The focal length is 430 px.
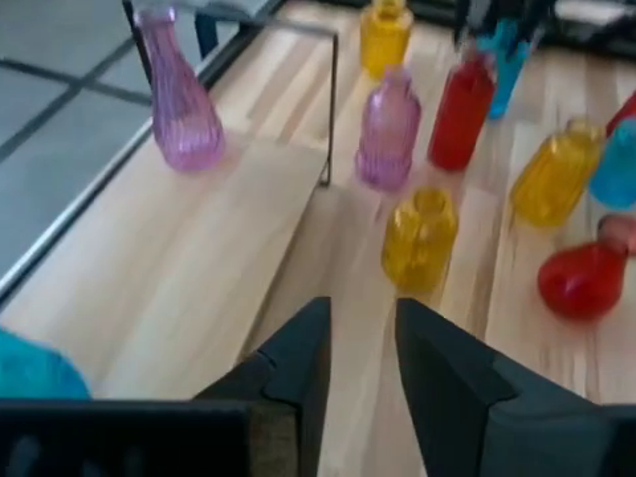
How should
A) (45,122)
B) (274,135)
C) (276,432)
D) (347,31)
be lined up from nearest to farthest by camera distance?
(276,432) < (274,135) < (347,31) < (45,122)

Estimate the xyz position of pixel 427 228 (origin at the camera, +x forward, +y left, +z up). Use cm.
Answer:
(34.7, -8.9, 0.8)

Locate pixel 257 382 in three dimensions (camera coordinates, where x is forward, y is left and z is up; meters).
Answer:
(0.063, 0.009, -0.021)

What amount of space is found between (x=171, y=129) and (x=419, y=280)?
273 millimetres

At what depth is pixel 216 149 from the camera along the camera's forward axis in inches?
17.60

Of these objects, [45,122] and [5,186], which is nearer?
[5,186]

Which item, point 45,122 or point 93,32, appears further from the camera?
point 93,32

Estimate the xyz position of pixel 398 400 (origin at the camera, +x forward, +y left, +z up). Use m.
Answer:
(0.351, -0.066, -0.134)

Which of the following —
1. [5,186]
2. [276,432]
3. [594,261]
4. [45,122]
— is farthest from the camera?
[45,122]

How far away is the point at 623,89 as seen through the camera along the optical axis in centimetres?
60.6

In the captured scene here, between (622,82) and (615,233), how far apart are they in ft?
1.38

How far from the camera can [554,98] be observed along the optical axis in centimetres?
59.1

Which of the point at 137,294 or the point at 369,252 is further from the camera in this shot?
the point at 369,252

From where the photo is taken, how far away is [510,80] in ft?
1.75

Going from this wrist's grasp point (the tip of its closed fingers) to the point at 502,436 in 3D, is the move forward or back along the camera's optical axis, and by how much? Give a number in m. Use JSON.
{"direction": "back", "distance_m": 0.055}

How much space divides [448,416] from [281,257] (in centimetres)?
31.6

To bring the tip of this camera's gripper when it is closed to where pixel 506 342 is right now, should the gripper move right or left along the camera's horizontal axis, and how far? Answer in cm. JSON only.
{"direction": "right", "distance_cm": 15.7}

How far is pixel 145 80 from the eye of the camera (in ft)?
6.72

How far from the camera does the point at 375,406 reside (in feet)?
1.14

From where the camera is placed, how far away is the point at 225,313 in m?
0.35

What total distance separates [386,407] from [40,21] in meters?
2.86

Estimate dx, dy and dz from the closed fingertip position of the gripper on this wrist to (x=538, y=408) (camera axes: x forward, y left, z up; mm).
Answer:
(-54, -16, -2)

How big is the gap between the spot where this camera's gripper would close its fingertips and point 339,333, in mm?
285

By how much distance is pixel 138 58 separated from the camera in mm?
2156

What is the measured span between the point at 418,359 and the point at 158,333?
29.8cm

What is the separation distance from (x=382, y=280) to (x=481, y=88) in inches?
8.42

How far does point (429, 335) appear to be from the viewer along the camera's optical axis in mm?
81
